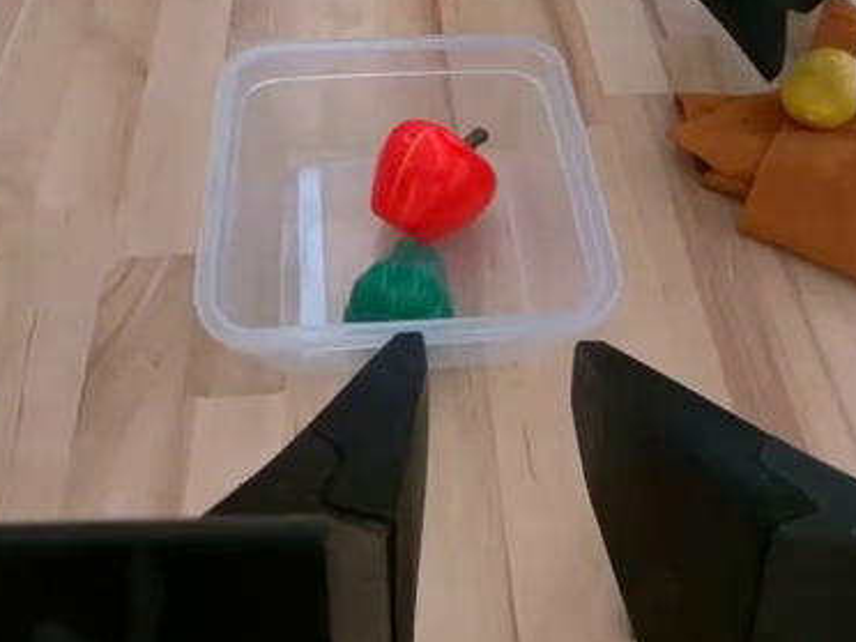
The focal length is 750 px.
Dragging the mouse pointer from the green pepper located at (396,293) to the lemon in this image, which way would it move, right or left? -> right
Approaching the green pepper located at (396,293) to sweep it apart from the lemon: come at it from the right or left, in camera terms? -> right
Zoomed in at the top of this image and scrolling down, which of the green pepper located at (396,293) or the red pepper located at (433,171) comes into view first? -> the red pepper
